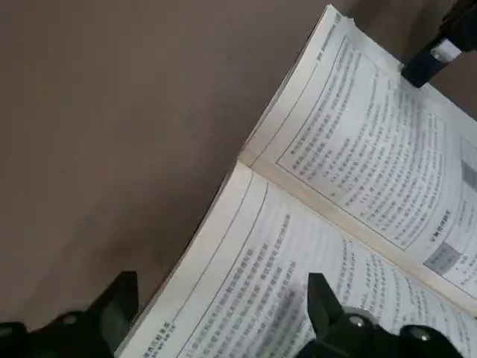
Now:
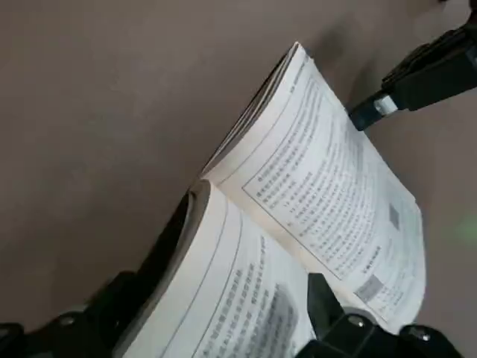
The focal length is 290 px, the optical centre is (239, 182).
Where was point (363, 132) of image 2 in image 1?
[427, 85]
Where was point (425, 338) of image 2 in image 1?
on the gripper
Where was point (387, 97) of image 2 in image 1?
[446, 42]
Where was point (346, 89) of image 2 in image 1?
[399, 41]
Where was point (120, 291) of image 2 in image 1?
on the gripper
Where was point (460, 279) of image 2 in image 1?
out of view
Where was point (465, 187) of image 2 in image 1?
out of view
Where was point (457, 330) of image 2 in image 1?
out of view
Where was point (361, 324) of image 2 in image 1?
on the gripper
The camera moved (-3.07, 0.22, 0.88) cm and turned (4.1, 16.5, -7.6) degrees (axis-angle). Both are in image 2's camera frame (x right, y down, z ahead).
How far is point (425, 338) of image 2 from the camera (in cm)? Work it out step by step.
Same point in image 1: it moves with the camera, so can't triangulate
Depth ≈ 8.7 cm
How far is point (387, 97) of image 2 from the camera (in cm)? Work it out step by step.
Same point in image 1: (446, 42)
Lens distortion: small
Corrected for the turn = (446, 42) rotated by (-4.1, -16.5, 7.6) degrees = (348, 103)
Parallax in x = 348 − 387 = -39 px
Pixels from centre = 348 − 239 = 109 px
Depth = (focal length × move right − pixels from centre × move ahead) ÷ parallax = (290 × (-3.07) − 109 × 0.88) ÷ (-39) = (-890.3 − 95.92) ÷ (-39) = -986.22 ÷ (-39) = 25.3 cm
